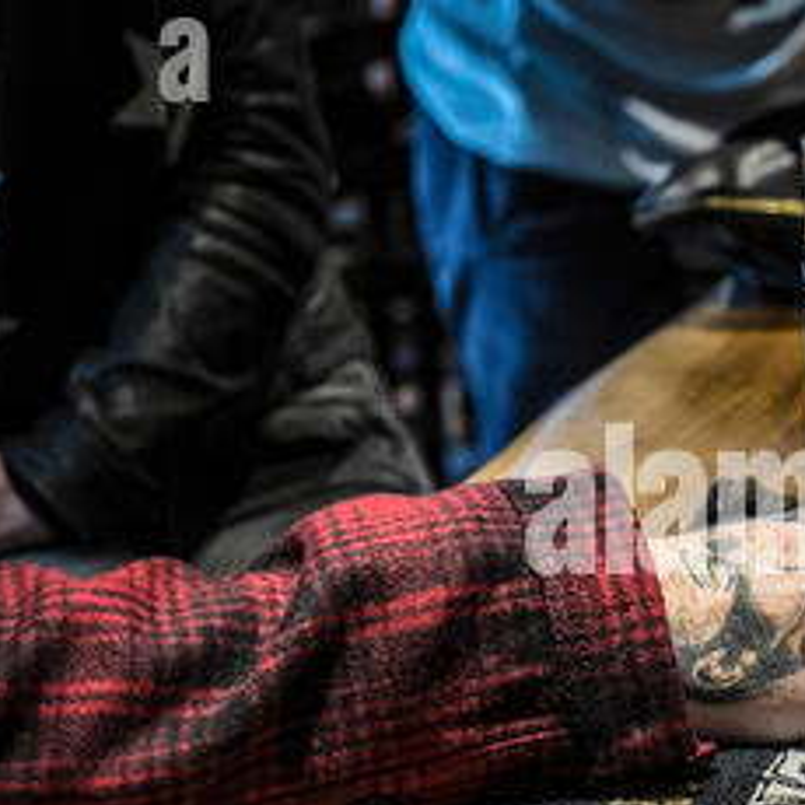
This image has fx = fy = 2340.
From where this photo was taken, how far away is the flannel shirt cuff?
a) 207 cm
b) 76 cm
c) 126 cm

b)

